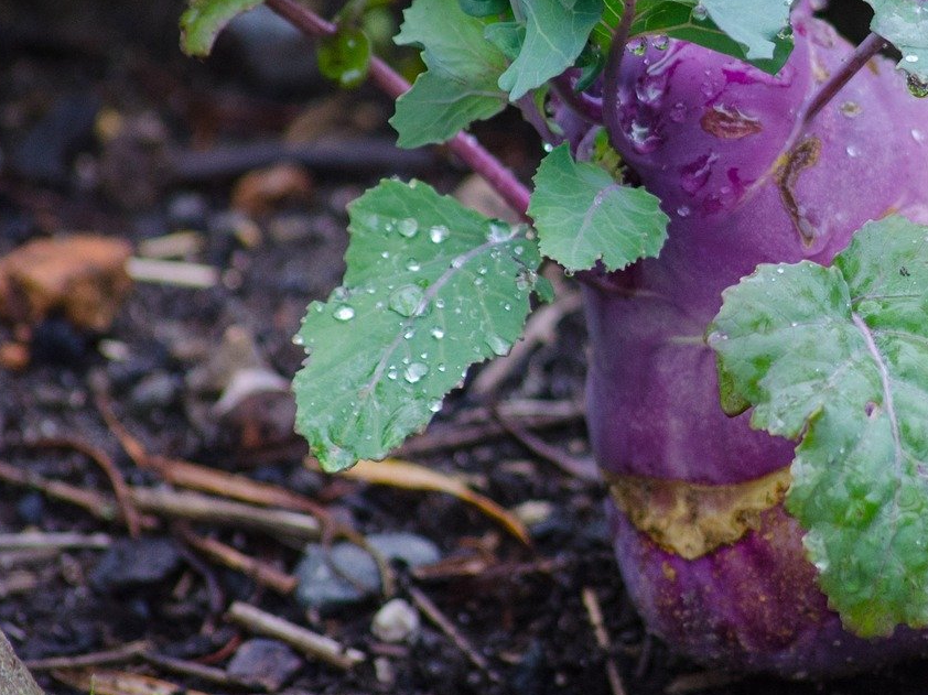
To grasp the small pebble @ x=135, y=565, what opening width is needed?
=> 0.011 m
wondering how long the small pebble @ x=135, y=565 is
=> 0.018 m
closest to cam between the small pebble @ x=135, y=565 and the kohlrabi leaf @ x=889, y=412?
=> The kohlrabi leaf
